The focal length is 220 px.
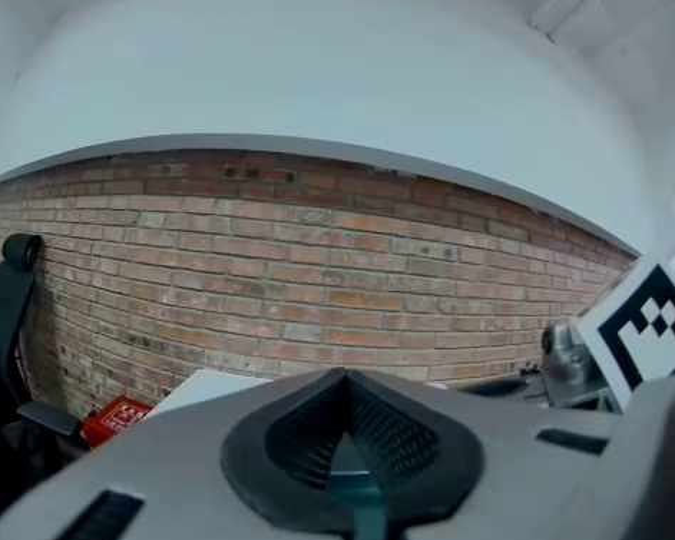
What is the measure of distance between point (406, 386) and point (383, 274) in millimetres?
571

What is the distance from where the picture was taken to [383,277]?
2.129 ft

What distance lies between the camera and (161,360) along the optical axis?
593mm

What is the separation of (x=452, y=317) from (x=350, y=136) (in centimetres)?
63.8

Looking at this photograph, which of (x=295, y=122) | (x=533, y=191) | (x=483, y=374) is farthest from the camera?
(x=483, y=374)

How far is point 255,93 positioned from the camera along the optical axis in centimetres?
47.1

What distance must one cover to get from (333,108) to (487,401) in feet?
2.107

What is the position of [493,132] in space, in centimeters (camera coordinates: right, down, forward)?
(50.4, -44.4, 53.0)

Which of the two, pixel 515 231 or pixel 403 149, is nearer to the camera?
pixel 403 149

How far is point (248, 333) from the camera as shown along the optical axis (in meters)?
0.616

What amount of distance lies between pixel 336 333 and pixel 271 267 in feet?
0.900

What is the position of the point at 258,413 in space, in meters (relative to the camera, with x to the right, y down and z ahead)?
(-0.027, 0.049, 0.064)

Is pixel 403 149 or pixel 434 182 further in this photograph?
pixel 434 182

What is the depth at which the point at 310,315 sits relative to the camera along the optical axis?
631 mm

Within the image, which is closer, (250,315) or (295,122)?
(295,122)

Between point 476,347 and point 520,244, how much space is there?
44.5cm

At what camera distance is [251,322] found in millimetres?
617

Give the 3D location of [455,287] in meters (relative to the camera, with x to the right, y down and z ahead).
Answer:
(0.394, 0.060, 0.671)

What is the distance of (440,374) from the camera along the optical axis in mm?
669

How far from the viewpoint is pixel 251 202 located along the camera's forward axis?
0.615 meters

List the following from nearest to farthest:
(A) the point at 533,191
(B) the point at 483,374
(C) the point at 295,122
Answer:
1. (C) the point at 295,122
2. (A) the point at 533,191
3. (B) the point at 483,374

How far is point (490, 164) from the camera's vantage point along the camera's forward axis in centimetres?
52.9

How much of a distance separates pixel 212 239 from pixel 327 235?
35.2cm
